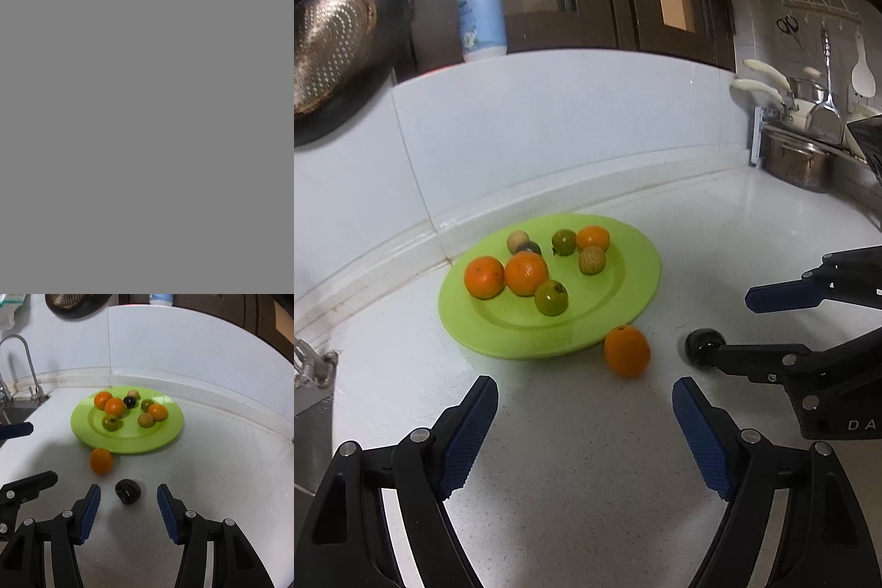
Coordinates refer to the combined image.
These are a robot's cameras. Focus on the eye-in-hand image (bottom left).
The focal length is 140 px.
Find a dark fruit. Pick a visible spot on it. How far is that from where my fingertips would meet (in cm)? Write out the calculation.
Where the fingertips would meet: pixel (129, 488), depth ≈ 12.9 cm
Dark fruit: pixel (128, 491), depth ≈ 14.7 cm
Forward = object depth - fingertip depth = 14.7 - 12.9 = 1.8 cm
Right of the fingertips ≈ -0.2 cm
Down from the fingertips ≈ 0.9 cm
Straight-line distance = sqrt(forward^2 + right^2 + down^2) = sqrt(1.8^2 + (-0.2)^2 + 0.9^2) = 2.0 cm
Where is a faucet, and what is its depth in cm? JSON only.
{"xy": [30, 361], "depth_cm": 26.4}
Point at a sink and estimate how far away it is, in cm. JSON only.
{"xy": [14, 411], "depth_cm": 37.0}
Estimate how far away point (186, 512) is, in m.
0.08
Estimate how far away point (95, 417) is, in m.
0.27
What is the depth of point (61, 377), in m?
0.38
